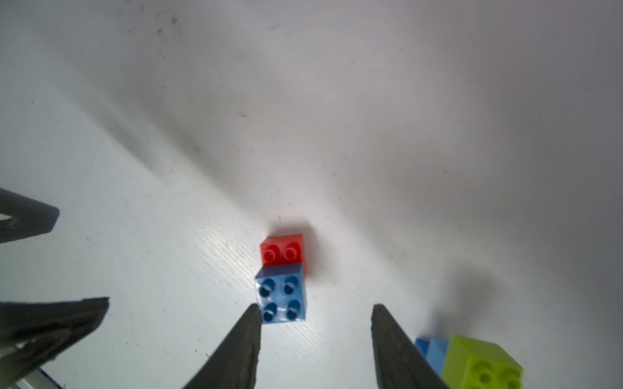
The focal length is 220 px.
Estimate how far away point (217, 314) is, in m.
0.188
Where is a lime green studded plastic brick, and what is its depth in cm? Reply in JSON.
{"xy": [479, 366], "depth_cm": 12.5}
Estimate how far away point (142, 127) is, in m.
0.177
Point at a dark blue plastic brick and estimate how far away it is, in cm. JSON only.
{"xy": [280, 281], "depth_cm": 14.6}
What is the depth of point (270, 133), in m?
0.174
